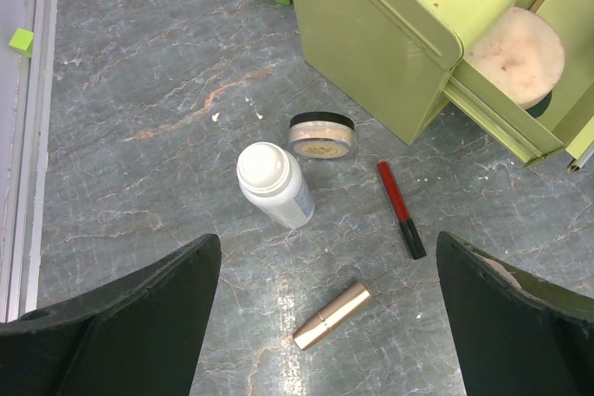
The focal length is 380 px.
Sorting by position in the frame with the lowest in the image listed first, which of the rose-gold tube or the white bottle at column 273, row 185 comes first?
the rose-gold tube

Suppose the photo is turned upside down. Does the rose-gold tube end up nearer the bottom than the white bottle at column 273, row 185?
no

